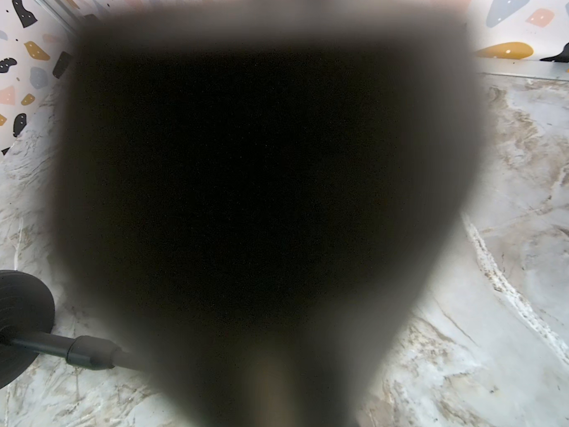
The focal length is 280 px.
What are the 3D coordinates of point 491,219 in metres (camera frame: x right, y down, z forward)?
(0.180, 0.004, 0.239)

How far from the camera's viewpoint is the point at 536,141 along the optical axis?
9.76 inches

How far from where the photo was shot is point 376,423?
0.22 meters

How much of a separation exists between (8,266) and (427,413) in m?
0.55

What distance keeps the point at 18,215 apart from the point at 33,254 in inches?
3.57

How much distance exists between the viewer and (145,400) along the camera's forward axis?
280 mm

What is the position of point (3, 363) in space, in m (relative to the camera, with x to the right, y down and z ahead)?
(-0.284, 0.141, 0.289)

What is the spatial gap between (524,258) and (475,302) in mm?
52

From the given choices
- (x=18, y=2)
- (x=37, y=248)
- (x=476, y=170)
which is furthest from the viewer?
(x=18, y=2)

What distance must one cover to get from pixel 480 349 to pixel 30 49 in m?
0.84

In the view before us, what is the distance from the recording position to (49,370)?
0.33m

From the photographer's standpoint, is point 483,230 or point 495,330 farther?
point 483,230

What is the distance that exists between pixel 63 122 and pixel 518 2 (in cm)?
65.7

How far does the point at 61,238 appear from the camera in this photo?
1.288 feet

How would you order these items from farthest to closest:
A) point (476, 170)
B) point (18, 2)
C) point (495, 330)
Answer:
point (18, 2) → point (476, 170) → point (495, 330)

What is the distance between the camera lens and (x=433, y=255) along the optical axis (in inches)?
9.58

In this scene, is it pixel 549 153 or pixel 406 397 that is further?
pixel 549 153

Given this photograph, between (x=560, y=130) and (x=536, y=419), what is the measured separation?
222mm

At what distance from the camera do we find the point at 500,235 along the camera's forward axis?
0.23 metres

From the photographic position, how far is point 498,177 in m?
0.25

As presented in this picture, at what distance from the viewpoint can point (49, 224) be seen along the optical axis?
1.352 feet

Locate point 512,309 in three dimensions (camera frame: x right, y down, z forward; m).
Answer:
(0.177, 0.069, 0.214)

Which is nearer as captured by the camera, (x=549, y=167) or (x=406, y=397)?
(x=406, y=397)
